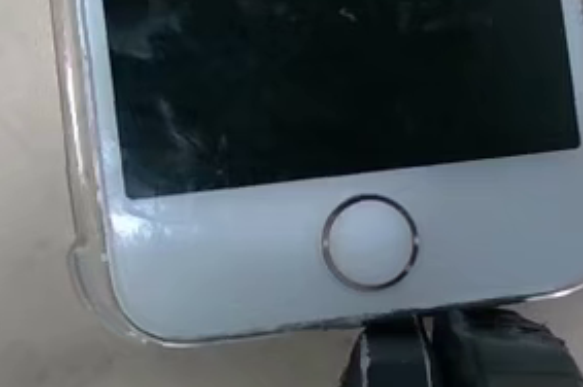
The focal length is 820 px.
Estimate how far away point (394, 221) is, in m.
0.087
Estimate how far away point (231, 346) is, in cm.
10.1
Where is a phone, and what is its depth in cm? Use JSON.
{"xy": [322, 40], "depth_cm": 8.5}
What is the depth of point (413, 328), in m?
0.089
